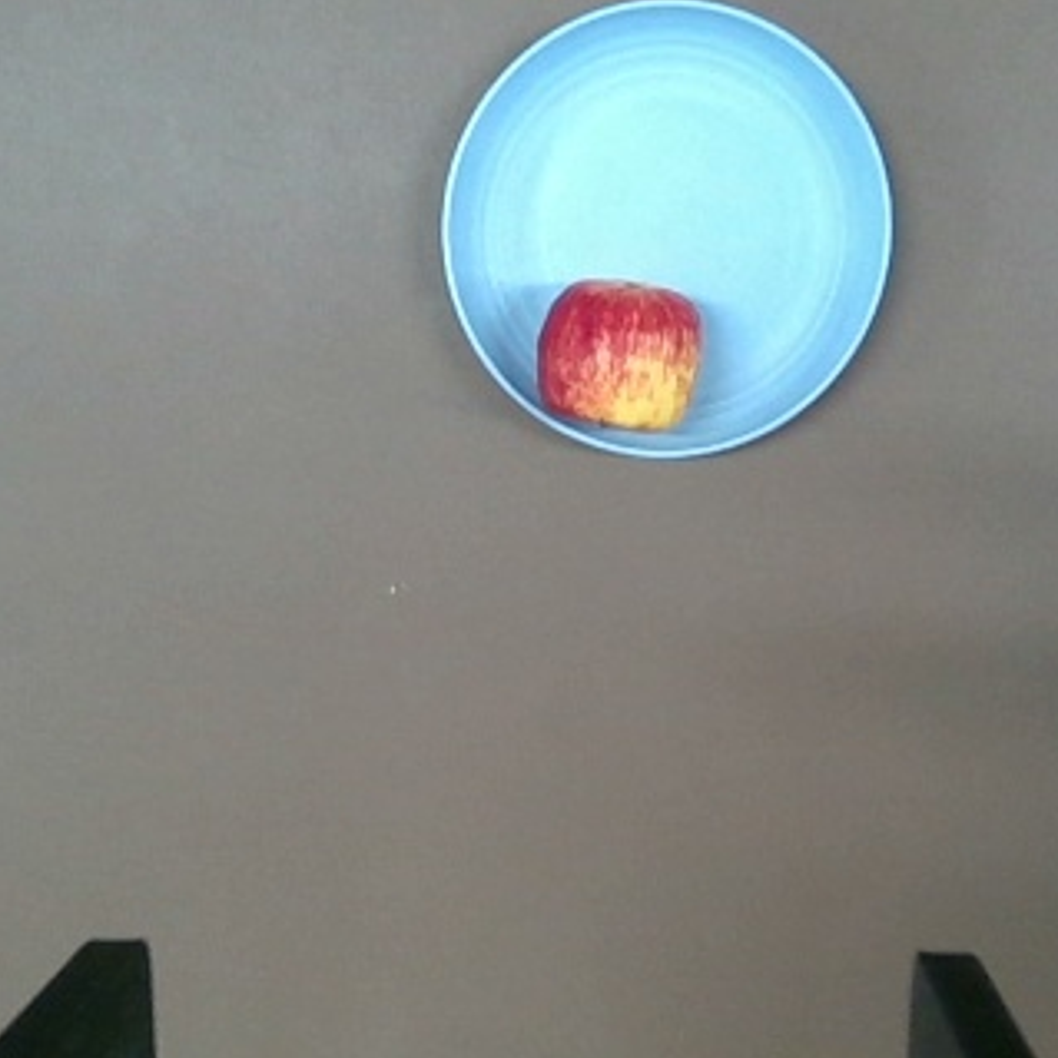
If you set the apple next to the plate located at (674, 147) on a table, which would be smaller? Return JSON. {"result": "apple"}
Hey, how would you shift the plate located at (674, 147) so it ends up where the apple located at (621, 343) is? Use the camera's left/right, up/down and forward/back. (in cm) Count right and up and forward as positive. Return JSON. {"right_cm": -2.4, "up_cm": -9.5, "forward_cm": -4.2}
